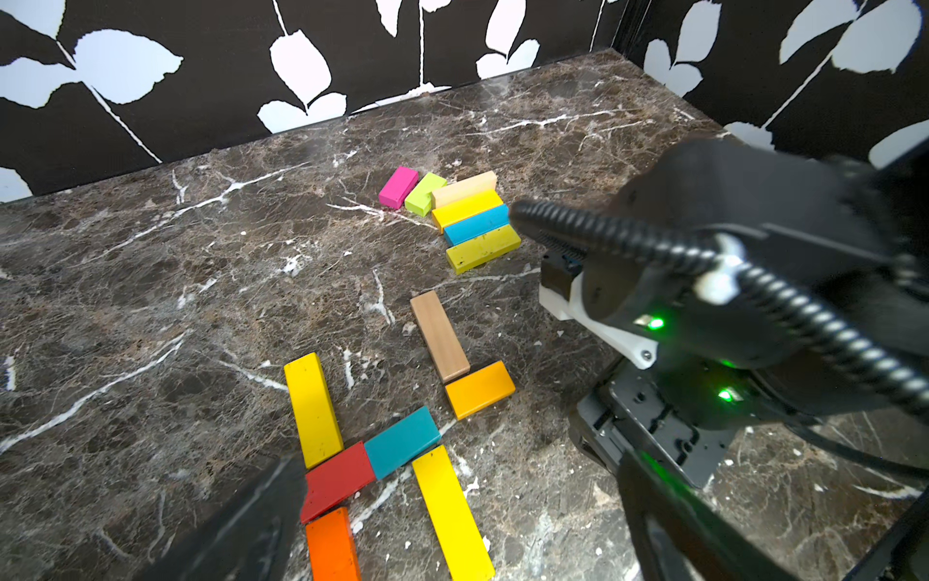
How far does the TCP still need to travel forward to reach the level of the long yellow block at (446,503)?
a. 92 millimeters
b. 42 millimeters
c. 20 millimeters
a
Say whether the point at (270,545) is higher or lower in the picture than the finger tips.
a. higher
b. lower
b
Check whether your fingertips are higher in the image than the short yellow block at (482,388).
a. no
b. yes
a
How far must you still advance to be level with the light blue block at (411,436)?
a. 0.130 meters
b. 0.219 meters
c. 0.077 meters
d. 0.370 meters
a
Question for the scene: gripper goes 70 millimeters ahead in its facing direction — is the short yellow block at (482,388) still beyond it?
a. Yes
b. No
a
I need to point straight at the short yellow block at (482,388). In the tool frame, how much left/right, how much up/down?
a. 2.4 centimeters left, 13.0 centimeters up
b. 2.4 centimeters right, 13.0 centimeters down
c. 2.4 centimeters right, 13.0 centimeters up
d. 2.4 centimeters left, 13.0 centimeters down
b
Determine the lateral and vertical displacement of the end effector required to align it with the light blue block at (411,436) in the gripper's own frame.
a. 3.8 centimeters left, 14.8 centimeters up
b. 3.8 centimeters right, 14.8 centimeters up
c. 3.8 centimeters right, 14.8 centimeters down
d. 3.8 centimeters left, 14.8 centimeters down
d
